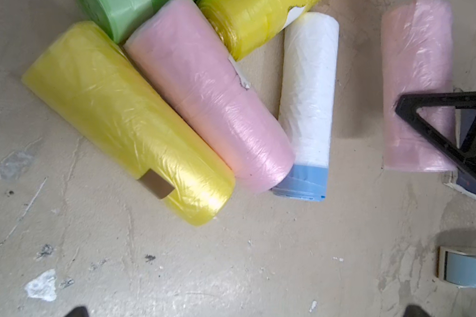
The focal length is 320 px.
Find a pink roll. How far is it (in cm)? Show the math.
Location: (179, 54)
Edges: (152, 17), (275, 184)
Apparent size = √((275 − 152)² + (184 − 17)²) = 207 px
Real size ≈ 12.8 cm
Depth = focal length × real size / apparent size = 320 × 12.8 / 207 = 19.8 cm
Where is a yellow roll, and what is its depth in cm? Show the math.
Location: (84, 77)
Edges: (109, 155), (161, 98)
Apparent size = √((161 − 109)² + (155 − 98)²) = 77 px
Real size ≈ 4.2 cm
Depth = focal length × real size / apparent size = 320 × 4.2 / 77 = 17.5 cm
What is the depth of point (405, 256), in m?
0.38
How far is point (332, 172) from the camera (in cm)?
31.4
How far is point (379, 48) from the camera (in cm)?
35.7
